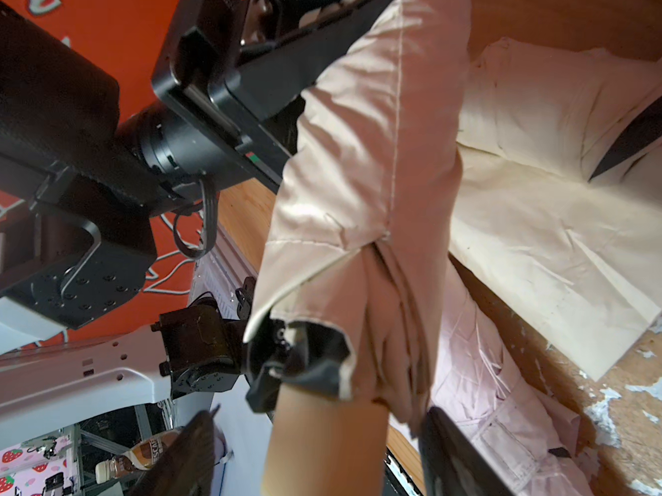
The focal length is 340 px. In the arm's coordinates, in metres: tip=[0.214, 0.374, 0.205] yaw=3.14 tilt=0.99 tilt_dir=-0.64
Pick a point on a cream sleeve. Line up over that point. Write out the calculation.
Cream sleeve: pixel (370, 152)
Where the gripper would land: (540, 338)
Offset right in the image ≈ 0.012 m (as if seen from straight overhead; perspective puts the point's pixel left of the landing spot)
Offset up in the image ≈ 0.073 m
Image right, in the arm's axes = (cos(yaw), sin(yaw)) = (cos(3.14), sin(3.14)) = (-1.000, 0.002)
Image up, in the arm's axes = (-sin(yaw), cos(yaw)) = (-0.002, -1.000)
Move = offset right × image right + offset up × image up = 0.012 × (-1.000, 0.002) + 0.073 × (-0.002, -1.000) = (-0.012, -0.073) m
Target = tip + move = (0.214, 0.374) + (-0.012, -0.073) = (0.202, 0.301) m
Distance to move = √((-0.012)² + (-0.073)²) = 0.074 m
Lined up before moving (within 0.02 m)? 0.074 ≥ 0.02, so no
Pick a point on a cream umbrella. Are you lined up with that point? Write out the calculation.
Cream umbrella: pixel (396, 338)
Where the gripper would land: (540, 338)
Offset right in the image ≈ 0.024 m (as if seen from straight overhead; perspective puts the point's pixel left of the landing spot)
Offset up in the image ≈ 0.027 m
Image right, in the arm's axes = (cos(yaw), sin(yaw)) = (cos(3.14), sin(3.14)) = (-1.000, 0.002)
Image up, in the arm's axes = (-sin(yaw), cos(yaw)) = (-0.002, -1.000)
Move = offset right × image right + offset up × image up = 0.024 × (-1.000, 0.002) + 0.027 × (-0.002, -1.000) = (-0.024, -0.027) m
Target = tip + move = (0.214, 0.374) + (-0.024, -0.027) = (0.190, 0.347) m
Distance to move = √((-0.024)² + (-0.027)²) = 0.036 m
Lined up (within 0.02 m)? 0.036 ≥ 0.02, so no
